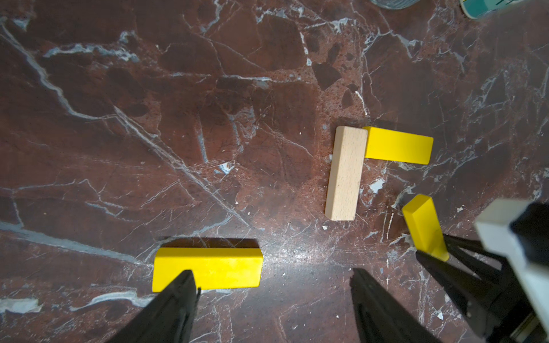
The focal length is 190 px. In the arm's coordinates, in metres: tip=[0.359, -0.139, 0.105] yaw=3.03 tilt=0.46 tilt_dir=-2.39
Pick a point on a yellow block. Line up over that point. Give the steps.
Yellow block: at (222, 267)
Spot straight below the gripper: (243, 214)
Error right in the image ≈ -0.022 m
Error up in the image ≈ -0.038 m
Image right, in the arm's axes = (cos(yaw), sin(yaw)) = (cos(3.03), sin(3.03)) = (-0.994, 0.111)
Image up, in the arm's axes = (-sin(yaw), cos(yaw)) = (-0.111, -0.994)
Move = error right × image right + error up × image up = -0.022 × (-0.994, 0.111) + (-0.038) × (-0.111, -0.994) = (0.026, 0.035) m
Target = tip + move = (0.359, -0.139) + (0.026, 0.035) = (0.385, -0.104) m
Distance to move = √(0.026² + 0.035²) = 0.044 m
Already lined up (within 0.02 m)? 0.044 ≥ 0.02, so no
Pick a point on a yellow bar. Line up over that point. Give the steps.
Yellow bar: at (391, 145)
Spot straight below the gripper: (243, 214)
Error right in the image ≈ 0.156 m
Error up in the image ≈ 0.061 m
Image right, in the arm's axes = (cos(yaw), sin(yaw)) = (cos(3.03), sin(3.03)) = (-0.994, 0.111)
Image up, in the arm's axes = (-sin(yaw), cos(yaw)) = (-0.111, -0.994)
Move = error right × image right + error up × image up = 0.156 × (-0.994, 0.111) + 0.061 × (-0.111, -0.994) = (-0.162, -0.043) m
Target = tip + move = (0.359, -0.139) + (-0.162, -0.043) = (0.197, -0.182) m
Distance to move = √((-0.162)² + (-0.043)²) = 0.168 m
Already lined up (within 0.02 m)? 0.168 ≥ 0.02, so no
